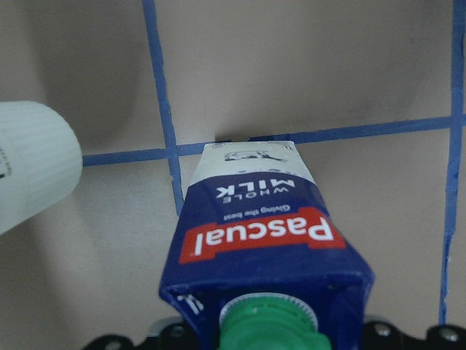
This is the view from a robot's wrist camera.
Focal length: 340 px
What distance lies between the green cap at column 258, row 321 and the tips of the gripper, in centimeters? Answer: I estimate 5.6 cm.
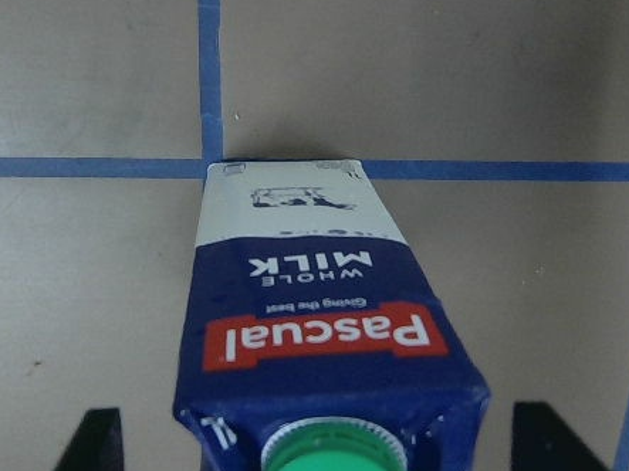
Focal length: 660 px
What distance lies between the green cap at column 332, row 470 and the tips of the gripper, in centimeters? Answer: I estimate 2.1 cm.
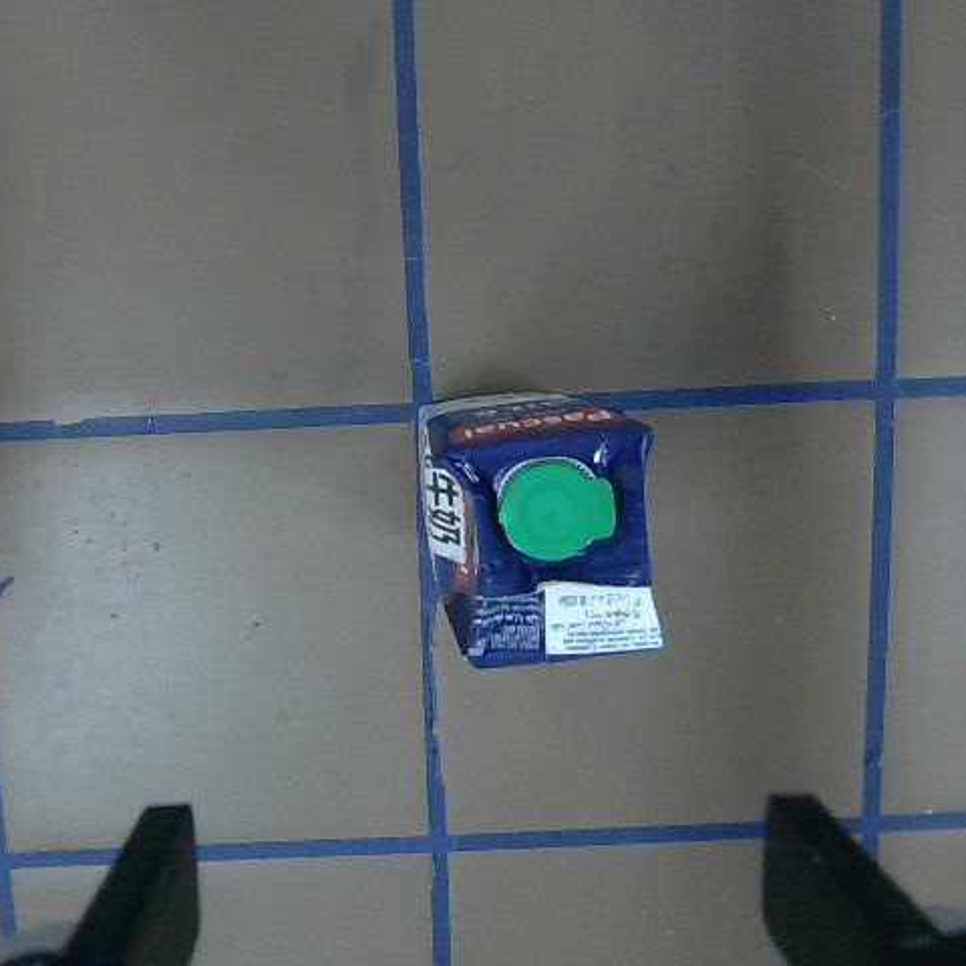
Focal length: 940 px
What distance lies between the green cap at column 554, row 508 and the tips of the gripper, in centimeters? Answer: I estimate 14.5 cm.
